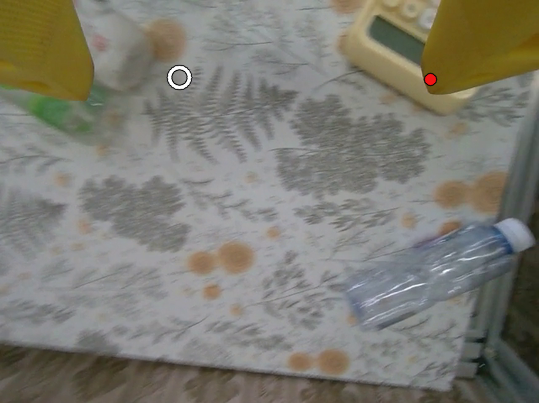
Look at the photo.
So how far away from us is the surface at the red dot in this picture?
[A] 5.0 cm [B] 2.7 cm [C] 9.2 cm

[C]

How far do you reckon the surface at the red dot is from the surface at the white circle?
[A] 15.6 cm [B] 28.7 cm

[B]

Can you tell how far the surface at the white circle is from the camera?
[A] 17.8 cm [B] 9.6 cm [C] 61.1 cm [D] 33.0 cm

[D]

